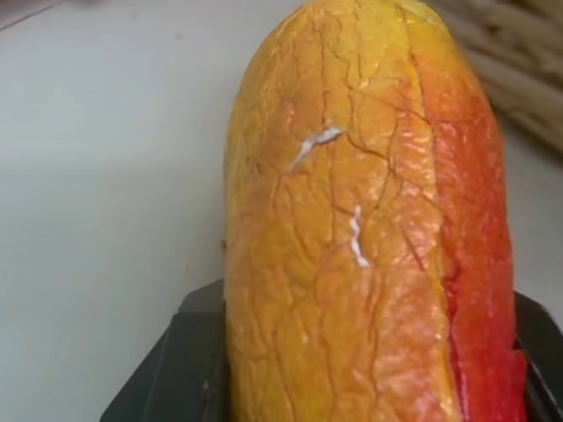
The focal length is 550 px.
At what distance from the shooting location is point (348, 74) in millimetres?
73

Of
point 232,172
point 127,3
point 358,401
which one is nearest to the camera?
point 358,401

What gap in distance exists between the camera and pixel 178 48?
16.2 centimetres

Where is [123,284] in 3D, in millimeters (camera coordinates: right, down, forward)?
(-32, 15, 112)

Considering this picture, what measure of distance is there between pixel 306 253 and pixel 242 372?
0.052 feet

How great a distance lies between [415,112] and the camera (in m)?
0.068

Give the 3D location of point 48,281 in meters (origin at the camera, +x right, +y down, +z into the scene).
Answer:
(-0.048, 0.014, 0.111)

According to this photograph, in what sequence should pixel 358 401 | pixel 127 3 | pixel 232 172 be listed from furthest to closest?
pixel 127 3, pixel 232 172, pixel 358 401

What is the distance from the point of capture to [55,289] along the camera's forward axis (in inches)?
4.34

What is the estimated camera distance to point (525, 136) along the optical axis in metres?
0.146

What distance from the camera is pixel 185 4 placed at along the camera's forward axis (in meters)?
0.174

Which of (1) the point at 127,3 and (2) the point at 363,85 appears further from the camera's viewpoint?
(1) the point at 127,3

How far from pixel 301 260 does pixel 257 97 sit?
30 millimetres

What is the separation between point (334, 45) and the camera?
0.078 metres

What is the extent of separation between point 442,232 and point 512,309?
15 millimetres

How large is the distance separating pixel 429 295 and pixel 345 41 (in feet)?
0.128

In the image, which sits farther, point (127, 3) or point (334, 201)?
point (127, 3)

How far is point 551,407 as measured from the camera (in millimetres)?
61

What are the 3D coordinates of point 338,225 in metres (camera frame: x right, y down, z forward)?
(0.006, 0.002, 0.062)

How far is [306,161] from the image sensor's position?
6.8 cm

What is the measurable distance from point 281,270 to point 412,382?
1.9cm

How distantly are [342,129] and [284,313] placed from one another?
0.024 metres

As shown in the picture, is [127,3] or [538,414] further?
[127,3]
